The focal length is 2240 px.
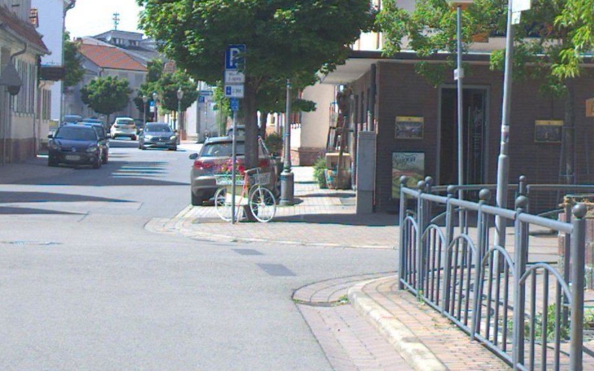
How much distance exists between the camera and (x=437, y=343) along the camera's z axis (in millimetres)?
14996

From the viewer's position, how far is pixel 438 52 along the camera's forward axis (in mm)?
36354

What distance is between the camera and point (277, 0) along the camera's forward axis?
1464 inches

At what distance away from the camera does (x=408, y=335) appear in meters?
15.8

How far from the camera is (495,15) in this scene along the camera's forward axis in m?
34.1

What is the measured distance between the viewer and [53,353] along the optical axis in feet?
49.0

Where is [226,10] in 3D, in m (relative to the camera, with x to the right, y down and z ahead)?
(-1.17, -2.91, 37.18)

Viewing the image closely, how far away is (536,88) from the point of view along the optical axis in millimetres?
40362

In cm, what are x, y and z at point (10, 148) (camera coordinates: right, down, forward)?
(-875, -110, 6811)

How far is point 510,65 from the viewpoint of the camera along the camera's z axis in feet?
113

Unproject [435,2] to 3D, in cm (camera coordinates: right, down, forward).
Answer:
(250, -329, 4037)

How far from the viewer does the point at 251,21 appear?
37.1 metres
